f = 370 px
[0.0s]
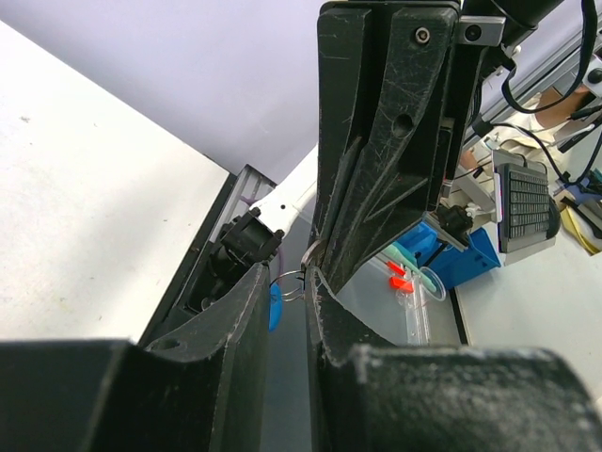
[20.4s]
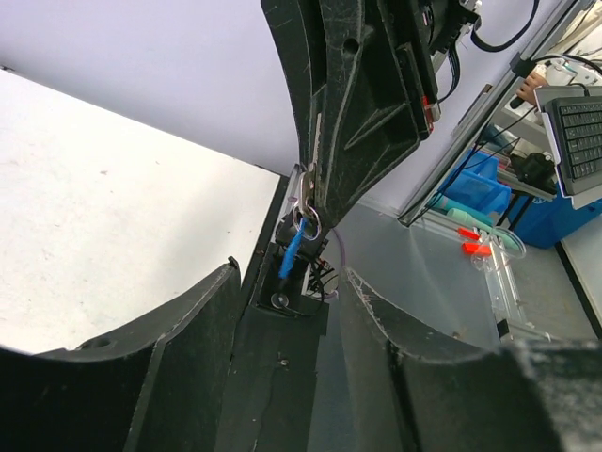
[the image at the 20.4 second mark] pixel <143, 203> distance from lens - 0.7 m
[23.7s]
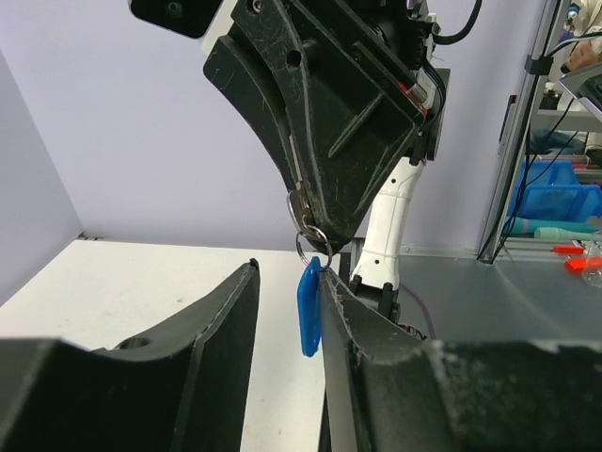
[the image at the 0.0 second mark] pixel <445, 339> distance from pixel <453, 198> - 1.4 m
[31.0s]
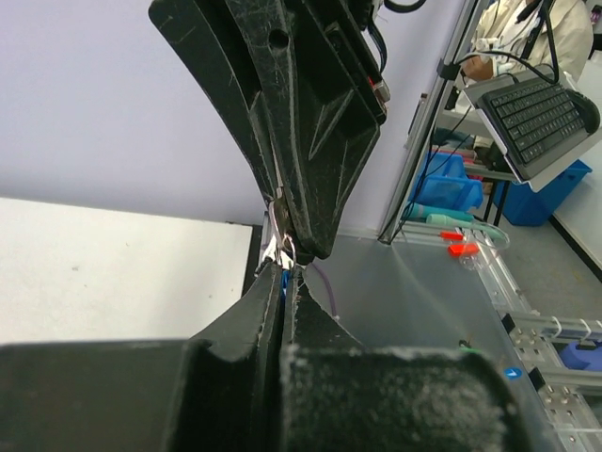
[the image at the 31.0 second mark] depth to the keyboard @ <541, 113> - 0.6 m
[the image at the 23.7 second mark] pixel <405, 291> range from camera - 0.7 m
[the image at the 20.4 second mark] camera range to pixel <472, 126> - 0.7 m
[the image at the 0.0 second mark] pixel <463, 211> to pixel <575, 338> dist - 1.2 m
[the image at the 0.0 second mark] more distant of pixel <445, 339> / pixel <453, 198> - Pixel <445, 339>
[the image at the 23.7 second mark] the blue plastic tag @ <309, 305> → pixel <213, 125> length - 0.7 m
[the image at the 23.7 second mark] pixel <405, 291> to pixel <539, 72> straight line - 0.4 m
